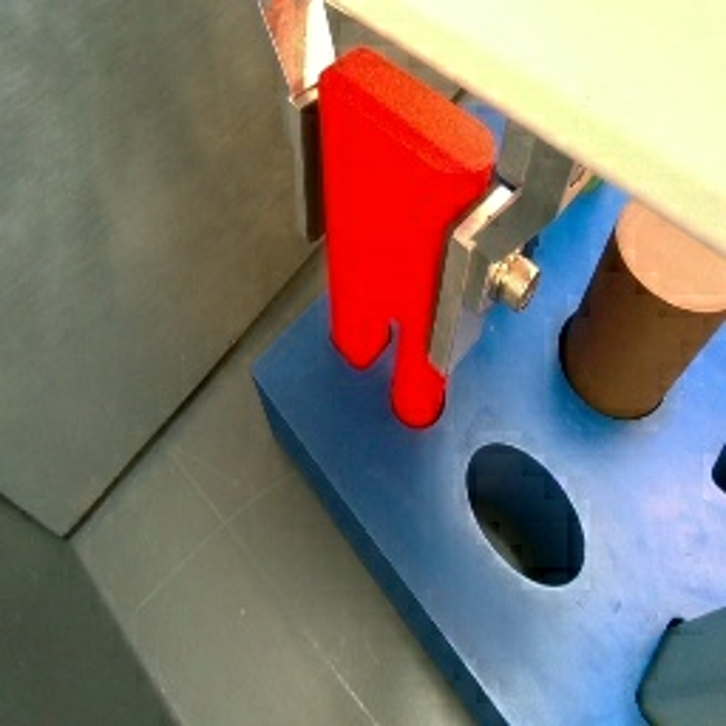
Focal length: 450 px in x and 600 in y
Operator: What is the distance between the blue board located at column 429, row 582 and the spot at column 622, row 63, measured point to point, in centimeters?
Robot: Close to 12.5 centimeters.
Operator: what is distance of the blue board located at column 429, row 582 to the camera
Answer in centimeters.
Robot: About 15.0 centimeters from the camera.
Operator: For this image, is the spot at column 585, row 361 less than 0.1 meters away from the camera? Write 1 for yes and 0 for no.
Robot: 0
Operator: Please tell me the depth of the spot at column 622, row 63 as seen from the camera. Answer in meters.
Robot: Somewhere near 0.061 meters.
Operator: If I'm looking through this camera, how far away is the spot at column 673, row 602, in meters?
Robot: I'd estimate 0.143 meters.
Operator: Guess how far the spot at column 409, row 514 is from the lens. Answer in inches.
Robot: It's about 6.3 inches away.
